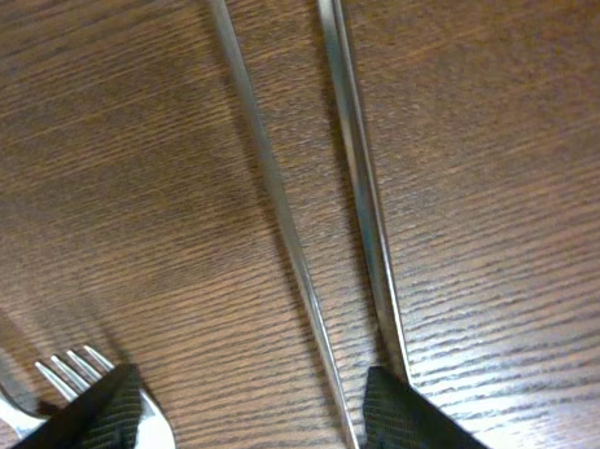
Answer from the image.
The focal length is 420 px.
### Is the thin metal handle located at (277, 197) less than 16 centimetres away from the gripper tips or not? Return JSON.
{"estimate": true}

